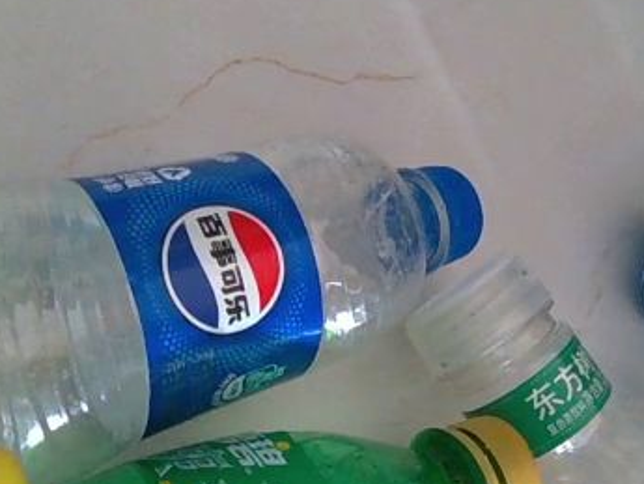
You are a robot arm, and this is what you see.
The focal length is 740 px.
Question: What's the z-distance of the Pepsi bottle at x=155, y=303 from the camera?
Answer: 14.3 centimeters

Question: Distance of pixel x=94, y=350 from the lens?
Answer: 13.8 centimeters

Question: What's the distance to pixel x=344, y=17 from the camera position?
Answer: 26.1 centimeters

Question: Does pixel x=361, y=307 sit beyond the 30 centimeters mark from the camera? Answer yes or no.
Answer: No

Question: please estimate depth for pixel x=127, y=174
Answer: 15.7 centimeters

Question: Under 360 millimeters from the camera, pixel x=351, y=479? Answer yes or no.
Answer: Yes

